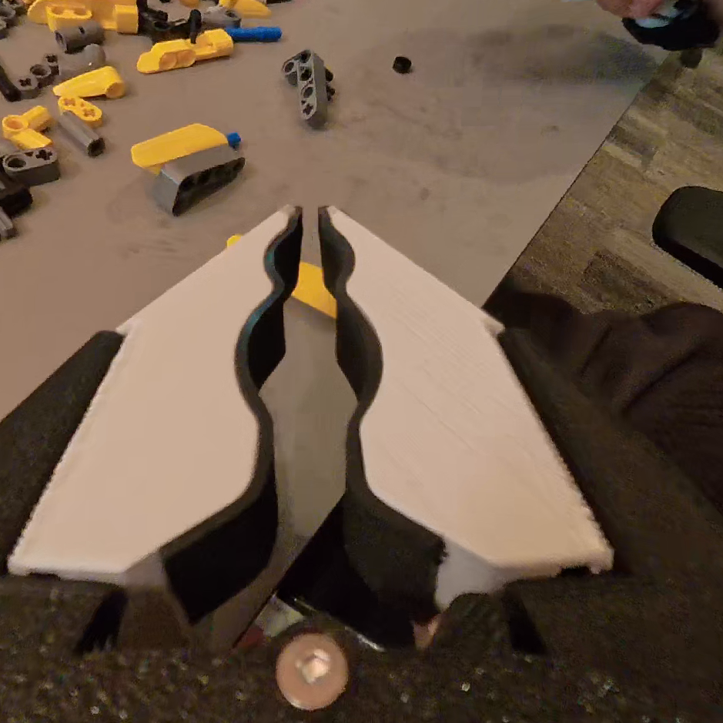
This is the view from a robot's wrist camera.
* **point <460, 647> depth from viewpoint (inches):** 2.4
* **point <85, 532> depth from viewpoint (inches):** 2.7
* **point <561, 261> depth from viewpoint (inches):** 52.1
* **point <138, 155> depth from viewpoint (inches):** 6.7
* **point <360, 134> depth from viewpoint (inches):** 8.9
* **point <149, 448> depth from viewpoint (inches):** 3.0
